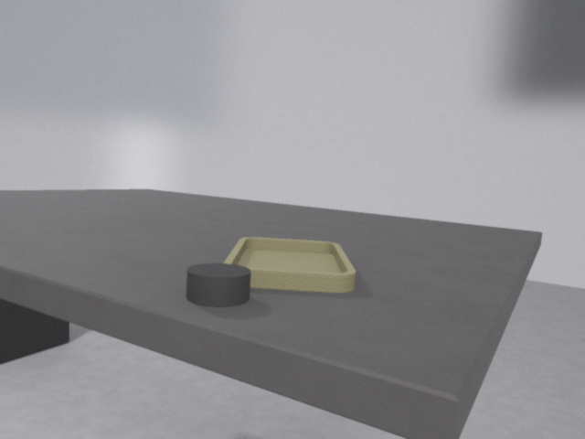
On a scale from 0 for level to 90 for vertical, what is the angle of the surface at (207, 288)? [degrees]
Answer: ~90 deg
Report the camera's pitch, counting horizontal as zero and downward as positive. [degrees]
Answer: ~6 deg
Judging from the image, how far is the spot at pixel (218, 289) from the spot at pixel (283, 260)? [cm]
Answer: ~17.8 cm
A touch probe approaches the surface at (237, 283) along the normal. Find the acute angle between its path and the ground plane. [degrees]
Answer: ~0 deg
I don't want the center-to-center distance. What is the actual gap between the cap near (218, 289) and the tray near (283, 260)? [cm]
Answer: ~1.5 cm
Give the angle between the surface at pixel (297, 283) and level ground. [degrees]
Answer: ~90 deg
